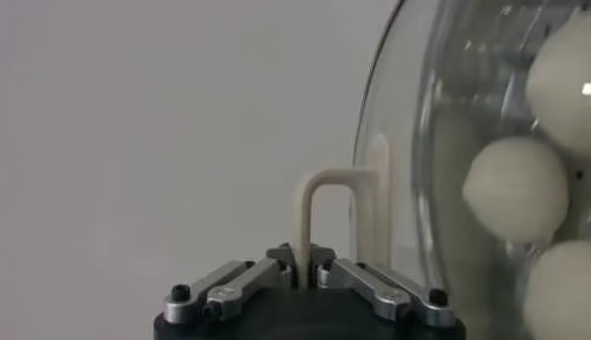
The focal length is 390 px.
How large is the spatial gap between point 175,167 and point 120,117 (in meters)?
0.101

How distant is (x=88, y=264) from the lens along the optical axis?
535 mm

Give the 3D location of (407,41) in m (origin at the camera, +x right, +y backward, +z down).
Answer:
(0.144, -0.502, -0.166)

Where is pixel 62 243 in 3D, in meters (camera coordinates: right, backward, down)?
(-0.323, -0.533, 0.101)

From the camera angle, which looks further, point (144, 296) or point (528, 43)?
point (144, 296)

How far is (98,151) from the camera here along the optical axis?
0.525m

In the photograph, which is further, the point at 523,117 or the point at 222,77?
the point at 222,77

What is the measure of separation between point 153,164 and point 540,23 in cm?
45.4

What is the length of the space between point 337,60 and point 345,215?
208 mm

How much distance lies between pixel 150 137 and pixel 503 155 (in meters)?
0.426

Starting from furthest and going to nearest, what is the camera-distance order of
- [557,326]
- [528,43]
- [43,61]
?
[43,61], [528,43], [557,326]

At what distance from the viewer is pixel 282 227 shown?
53.1cm

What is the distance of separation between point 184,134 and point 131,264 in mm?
193

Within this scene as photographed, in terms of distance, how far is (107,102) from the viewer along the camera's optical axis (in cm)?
51.9

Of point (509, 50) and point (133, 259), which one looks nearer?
point (509, 50)

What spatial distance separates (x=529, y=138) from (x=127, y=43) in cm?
48.0

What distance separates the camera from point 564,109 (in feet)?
0.646

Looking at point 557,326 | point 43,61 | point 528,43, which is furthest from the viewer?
point 43,61

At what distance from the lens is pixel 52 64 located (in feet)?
1.678

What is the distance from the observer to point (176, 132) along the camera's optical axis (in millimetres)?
523

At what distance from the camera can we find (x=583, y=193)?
0.775 ft

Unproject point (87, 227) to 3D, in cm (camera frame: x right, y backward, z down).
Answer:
(-28.8, -53.2, 7.9)

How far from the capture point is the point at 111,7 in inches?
19.91
